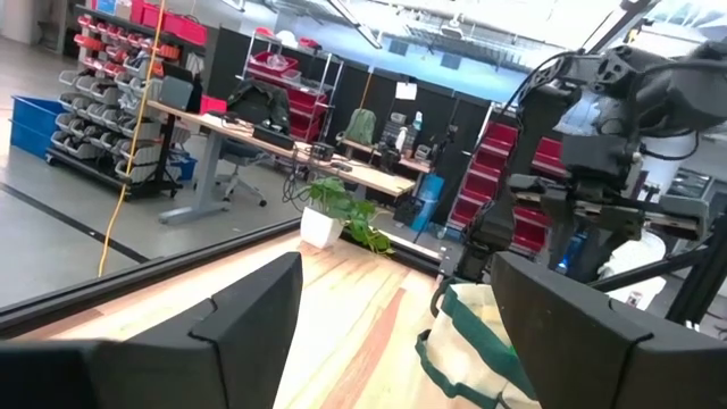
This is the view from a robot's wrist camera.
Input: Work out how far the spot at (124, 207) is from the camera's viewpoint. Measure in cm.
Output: I'd estimate 266.9 centimeters.
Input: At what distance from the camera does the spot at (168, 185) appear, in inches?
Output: That's 122.4 inches.
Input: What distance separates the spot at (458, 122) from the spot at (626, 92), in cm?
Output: That's roughly 380.6 centimeters.
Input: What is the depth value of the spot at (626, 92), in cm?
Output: Maybe 39.9 centimeters.
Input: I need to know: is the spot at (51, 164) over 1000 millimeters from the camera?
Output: Yep.
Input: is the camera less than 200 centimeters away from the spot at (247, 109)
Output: Nope.
